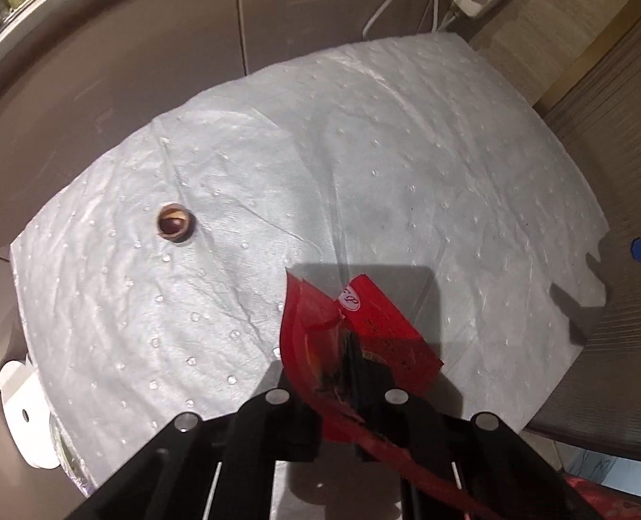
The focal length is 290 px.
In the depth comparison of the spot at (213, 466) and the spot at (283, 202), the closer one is the spot at (213, 466).
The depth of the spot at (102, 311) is 162mm.
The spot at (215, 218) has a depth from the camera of 184mm.
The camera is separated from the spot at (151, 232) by 178mm.
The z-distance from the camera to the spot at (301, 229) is 186mm.
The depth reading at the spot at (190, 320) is 166mm.
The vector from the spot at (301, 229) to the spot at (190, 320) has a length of 92mm.
